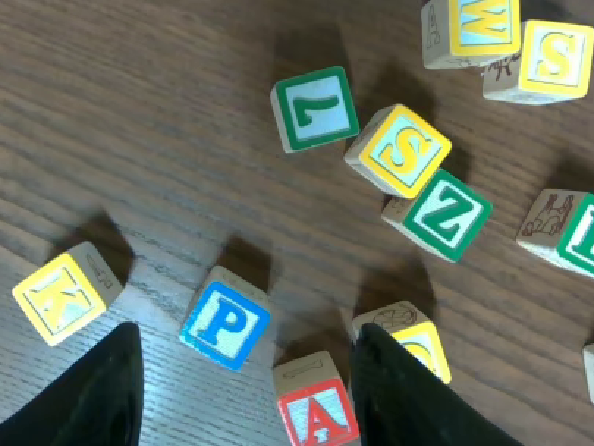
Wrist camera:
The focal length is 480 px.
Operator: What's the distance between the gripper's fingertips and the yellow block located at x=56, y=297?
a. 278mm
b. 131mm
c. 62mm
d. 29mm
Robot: b
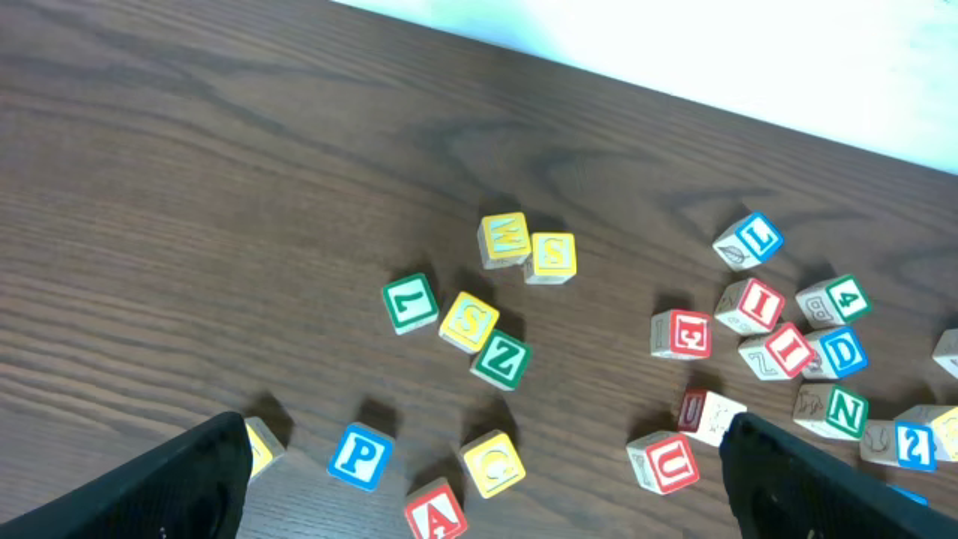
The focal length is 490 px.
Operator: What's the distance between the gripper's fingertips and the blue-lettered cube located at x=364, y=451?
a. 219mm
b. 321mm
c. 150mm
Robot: a
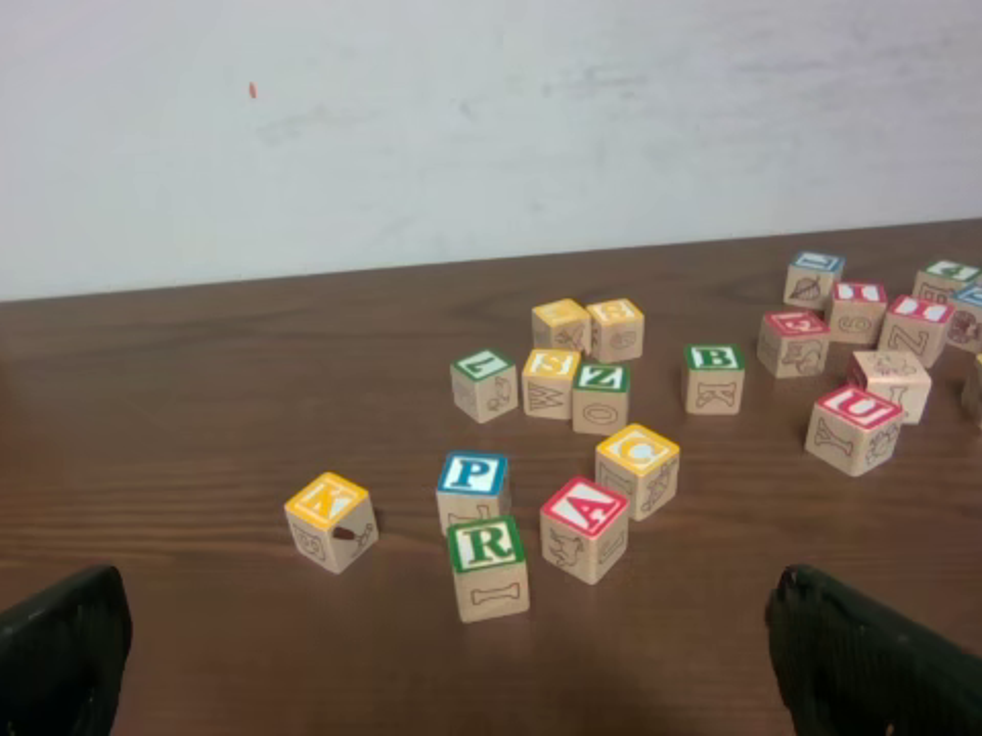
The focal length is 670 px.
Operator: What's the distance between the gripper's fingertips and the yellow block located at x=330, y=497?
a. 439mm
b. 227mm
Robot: b
